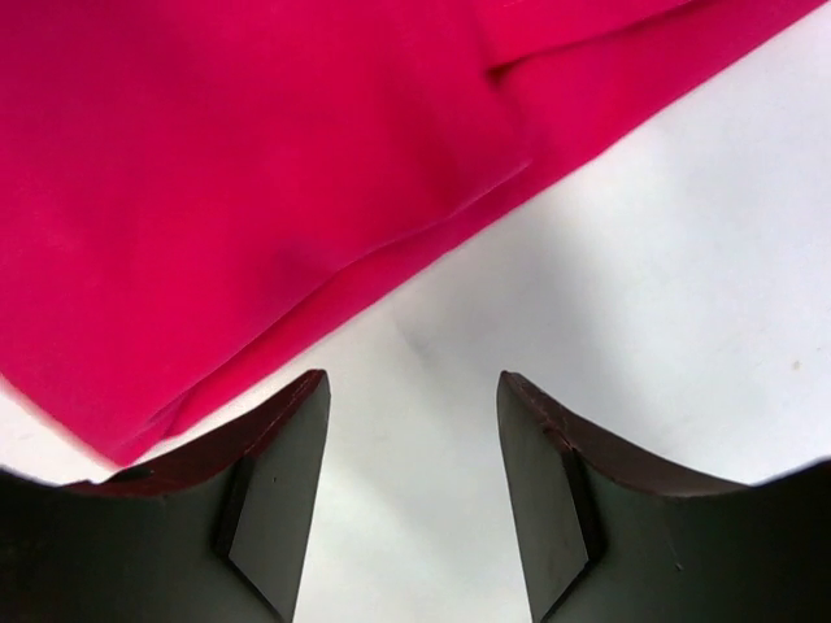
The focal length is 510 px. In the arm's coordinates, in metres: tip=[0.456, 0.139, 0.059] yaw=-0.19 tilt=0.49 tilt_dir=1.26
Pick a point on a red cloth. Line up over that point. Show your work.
Red cloth: at (229, 171)
Where the gripper would land: (404, 315)
Offset right in the image: about -0.057 m
Offset up in the image: about 0.055 m
Image right, in the arm's axes = (cos(yaw), sin(yaw)) = (cos(-0.19), sin(-0.19)) = (0.982, -0.189)
Image up, in the arm's axes = (-sin(yaw), cos(yaw)) = (0.189, 0.982)
Move = offset right * image right + offset up * image up = -0.057 * (0.982, -0.189) + 0.055 * (0.189, 0.982) = (-0.046, 0.065) m
New position = tip + move = (0.456, 0.139) + (-0.046, 0.065) = (0.410, 0.204) m
Length of the move = sqrt((-0.046)^2 + 0.065^2) = 0.080 m
Already lined up (within 0.02 m)? 0.080 >= 0.02, so no
